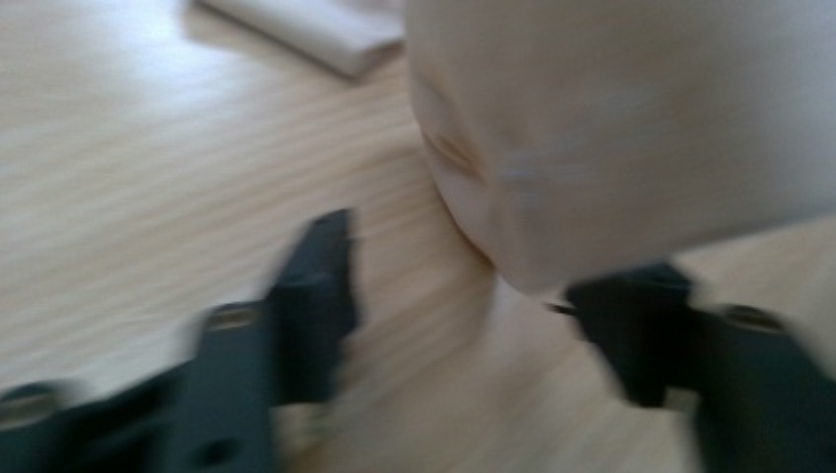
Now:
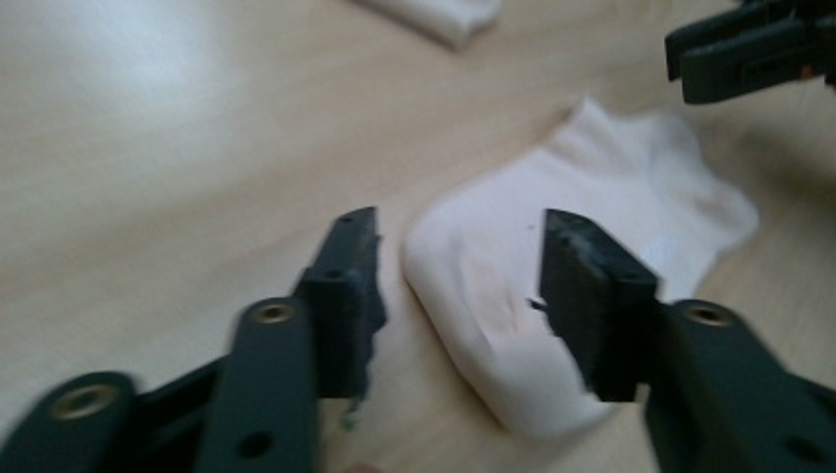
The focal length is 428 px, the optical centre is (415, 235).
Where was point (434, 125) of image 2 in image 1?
[284, 191]
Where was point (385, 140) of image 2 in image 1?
[198, 220]
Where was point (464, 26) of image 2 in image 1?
[354, 50]
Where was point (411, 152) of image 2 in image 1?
[232, 237]
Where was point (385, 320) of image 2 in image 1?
on the gripper
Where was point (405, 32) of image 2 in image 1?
[286, 58]
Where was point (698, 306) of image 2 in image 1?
on the gripper
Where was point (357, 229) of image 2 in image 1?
on the gripper
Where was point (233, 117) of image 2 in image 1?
out of view
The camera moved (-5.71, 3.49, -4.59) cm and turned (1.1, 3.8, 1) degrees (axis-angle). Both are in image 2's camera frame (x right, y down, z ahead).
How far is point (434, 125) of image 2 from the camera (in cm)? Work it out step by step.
In image 1: (284, 191)
Lens distortion: small
Without the rotation = (284, 191) rotated by (-1.1, -3.8, -1) degrees = (252, 201)
Parallax in x = 252 - 434 = -182 px
Pixels from centre = 252 - 415 = -163 px
Depth = (focal length * move right - pixels from centre * move ahead) / parallax = (428 * (-5.71) - (-163) * (-4.59)) / (-182) = (-2443.88 - 748.17) / (-182) = -3192.05 / (-182) = 17.5 cm
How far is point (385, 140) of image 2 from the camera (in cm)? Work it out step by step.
In image 1: (198, 220)
Lens distortion: small
Without the rotation = (198, 220) rotated by (-1.1, -3.8, -1) degrees = (161, 232)
Parallax in x = 161 - 385 = -224 px
Pixels from centre = 161 - 415 = -254 px
Depth = (focal length * move right - pixels from centre * move ahead) / parallax = (428 * (-5.71) - (-254) * (-4.59)) / (-224) = (-2443.88 - 1165.86) / (-224) = -3609.74 / (-224) = 16.1 cm
